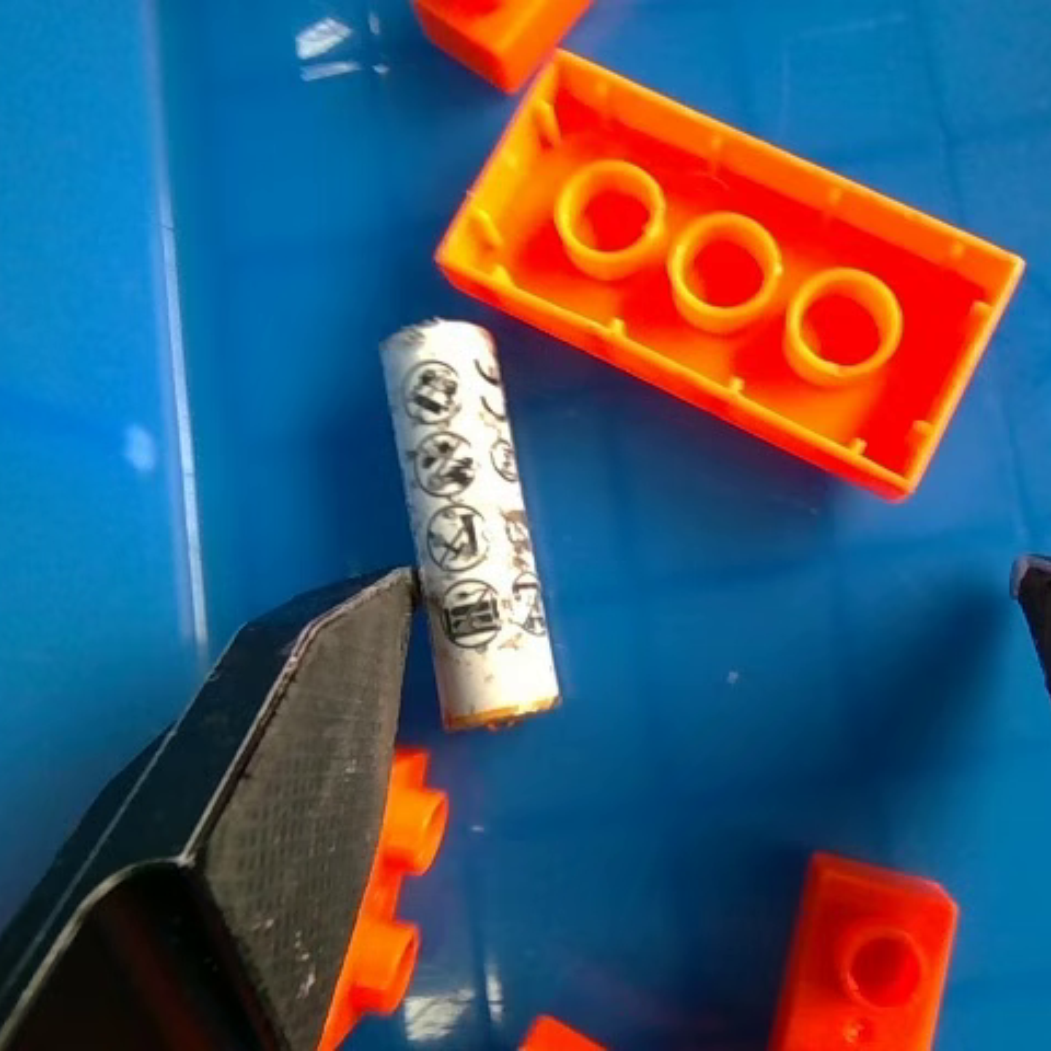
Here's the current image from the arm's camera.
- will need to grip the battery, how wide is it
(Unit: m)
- 0.013 meters
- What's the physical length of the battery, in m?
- 0.047 meters
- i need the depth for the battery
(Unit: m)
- 0.097 meters
